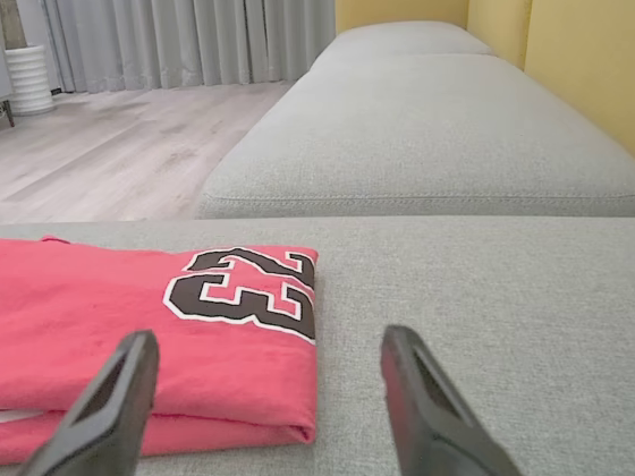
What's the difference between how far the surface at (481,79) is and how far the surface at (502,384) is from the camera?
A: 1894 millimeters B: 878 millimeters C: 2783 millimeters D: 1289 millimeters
B

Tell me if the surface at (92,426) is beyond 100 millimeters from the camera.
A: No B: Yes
A

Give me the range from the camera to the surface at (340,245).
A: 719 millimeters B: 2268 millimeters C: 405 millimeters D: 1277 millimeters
C

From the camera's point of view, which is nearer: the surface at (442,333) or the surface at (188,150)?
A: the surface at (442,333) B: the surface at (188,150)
A

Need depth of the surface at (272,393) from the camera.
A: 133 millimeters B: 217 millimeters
B

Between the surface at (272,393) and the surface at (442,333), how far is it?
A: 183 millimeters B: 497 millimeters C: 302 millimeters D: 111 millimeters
D

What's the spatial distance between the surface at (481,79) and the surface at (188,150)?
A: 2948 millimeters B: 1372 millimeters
B

